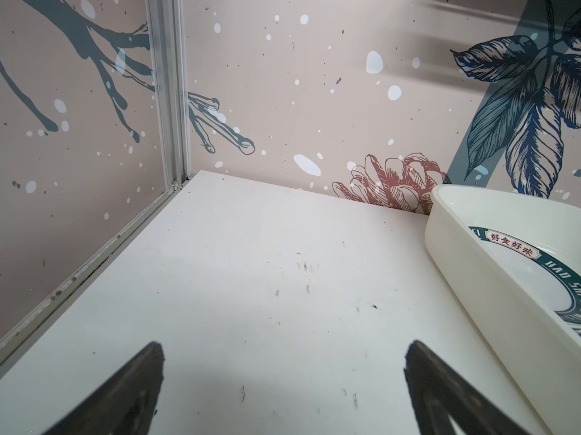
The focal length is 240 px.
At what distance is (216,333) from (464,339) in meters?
0.28

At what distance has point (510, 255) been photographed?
0.41 meters

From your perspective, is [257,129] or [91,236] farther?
[257,129]

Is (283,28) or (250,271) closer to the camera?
(250,271)

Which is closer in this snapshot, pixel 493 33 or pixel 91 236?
pixel 91 236

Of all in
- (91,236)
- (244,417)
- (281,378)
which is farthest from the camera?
(91,236)

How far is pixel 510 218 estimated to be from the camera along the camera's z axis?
1.492 ft

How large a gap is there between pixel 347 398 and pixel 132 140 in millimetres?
437

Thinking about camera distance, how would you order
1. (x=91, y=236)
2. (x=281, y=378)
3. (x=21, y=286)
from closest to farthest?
1. (x=281, y=378)
2. (x=21, y=286)
3. (x=91, y=236)

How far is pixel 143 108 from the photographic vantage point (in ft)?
1.31

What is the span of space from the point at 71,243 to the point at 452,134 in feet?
2.08

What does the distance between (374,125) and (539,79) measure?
10.47 inches

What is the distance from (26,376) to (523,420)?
42.4 centimetres

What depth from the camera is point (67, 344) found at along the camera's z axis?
21.1 centimetres

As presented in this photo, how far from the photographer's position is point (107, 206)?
0.36 metres

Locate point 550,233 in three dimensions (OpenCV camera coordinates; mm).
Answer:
(463, 27, 454)

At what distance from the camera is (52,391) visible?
0.18 meters

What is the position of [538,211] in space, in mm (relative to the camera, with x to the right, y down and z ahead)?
(438, -10, 448)

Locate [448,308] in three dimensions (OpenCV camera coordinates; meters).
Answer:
(0.201, 0.109, 0.323)

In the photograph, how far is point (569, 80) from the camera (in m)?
0.42

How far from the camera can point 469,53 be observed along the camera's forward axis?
40.7 centimetres

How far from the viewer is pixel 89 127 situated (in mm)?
305

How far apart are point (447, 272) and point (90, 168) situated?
50.3cm
